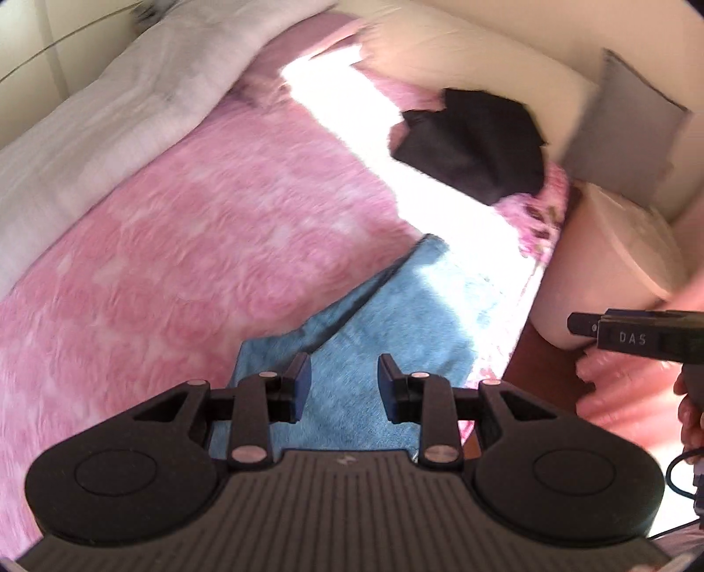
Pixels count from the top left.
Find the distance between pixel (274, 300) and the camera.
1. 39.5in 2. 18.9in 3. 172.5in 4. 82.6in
2
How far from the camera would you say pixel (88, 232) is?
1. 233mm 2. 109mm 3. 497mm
3
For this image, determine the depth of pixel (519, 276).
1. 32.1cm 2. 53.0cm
2
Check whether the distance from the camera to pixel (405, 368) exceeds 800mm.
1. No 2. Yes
1
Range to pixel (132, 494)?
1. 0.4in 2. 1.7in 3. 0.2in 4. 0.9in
2
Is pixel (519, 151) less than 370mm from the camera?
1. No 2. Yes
1
